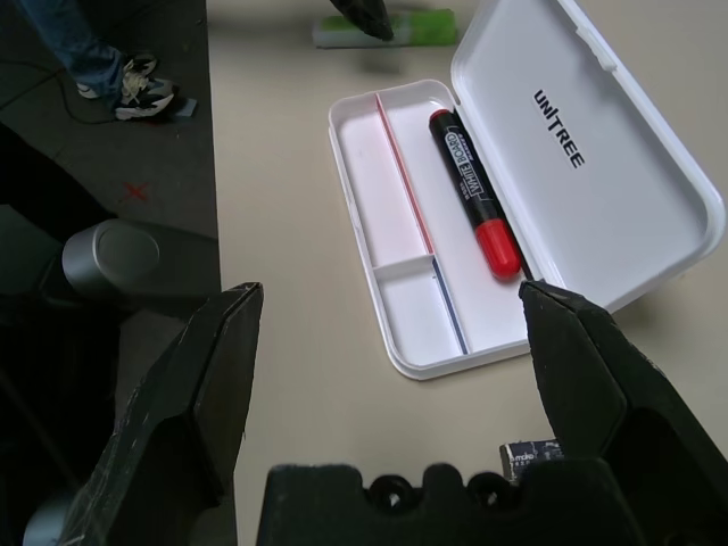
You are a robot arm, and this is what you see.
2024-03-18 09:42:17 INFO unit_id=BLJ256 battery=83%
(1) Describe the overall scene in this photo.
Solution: A white case with compartments lies on a pale tabletop, holding a black and red whiteboard marker. A green cylindrical object lies near the top of the view, and a small dark item sits near the bottom. To the left is a dark floor, where someone's jeans and sneakers can be seen.
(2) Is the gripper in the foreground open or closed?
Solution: The gripper is open, with a wide gap between its two black jaws.
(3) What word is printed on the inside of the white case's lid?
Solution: The word UNITREE is printed there in dark letters.
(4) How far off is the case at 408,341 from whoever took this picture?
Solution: 24.1 centimeters from the camera.
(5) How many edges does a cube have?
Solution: A cube has 12 edges.
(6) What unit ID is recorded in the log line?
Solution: The recorded unit ID is BLJ256.
